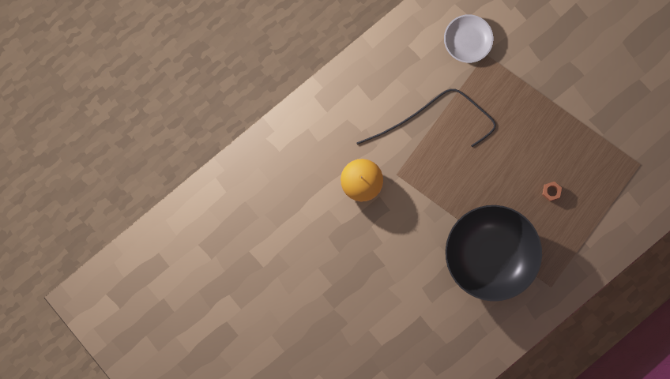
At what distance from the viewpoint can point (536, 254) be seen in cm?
266.6

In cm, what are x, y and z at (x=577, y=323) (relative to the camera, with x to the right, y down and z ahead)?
(61.1, 33.7, 361.8)

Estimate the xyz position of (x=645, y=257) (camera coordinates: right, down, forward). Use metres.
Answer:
(0.783, 0.171, 3.634)

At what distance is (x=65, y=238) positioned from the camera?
3683 mm

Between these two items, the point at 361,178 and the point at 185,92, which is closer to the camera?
the point at 361,178

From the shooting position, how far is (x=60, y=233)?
3686 millimetres

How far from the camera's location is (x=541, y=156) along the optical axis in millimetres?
2730

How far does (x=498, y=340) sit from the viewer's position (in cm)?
269.1

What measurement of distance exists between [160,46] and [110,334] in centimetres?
121.0

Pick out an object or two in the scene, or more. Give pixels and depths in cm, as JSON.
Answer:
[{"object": "nut", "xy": [556, 187], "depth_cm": 270.6}]

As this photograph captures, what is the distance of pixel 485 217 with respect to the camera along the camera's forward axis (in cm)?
269.5

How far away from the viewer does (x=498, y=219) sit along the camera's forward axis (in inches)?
106.14

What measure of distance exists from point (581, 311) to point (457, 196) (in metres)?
1.020

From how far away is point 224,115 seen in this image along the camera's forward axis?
371.1cm

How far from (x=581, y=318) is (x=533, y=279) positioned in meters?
1.024

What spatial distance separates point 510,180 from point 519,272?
0.177m

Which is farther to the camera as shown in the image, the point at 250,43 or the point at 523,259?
the point at 250,43
